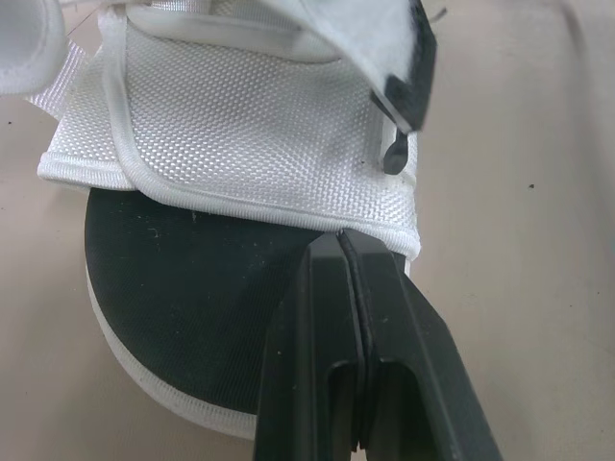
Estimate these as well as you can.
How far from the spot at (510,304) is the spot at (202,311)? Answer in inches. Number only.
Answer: 3.3
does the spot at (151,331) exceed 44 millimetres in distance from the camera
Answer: Yes.
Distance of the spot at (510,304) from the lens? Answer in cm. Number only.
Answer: 10.5
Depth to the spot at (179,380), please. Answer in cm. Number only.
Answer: 8.7
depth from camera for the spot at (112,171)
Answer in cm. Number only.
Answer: 10.5
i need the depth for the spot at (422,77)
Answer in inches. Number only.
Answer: 2.9
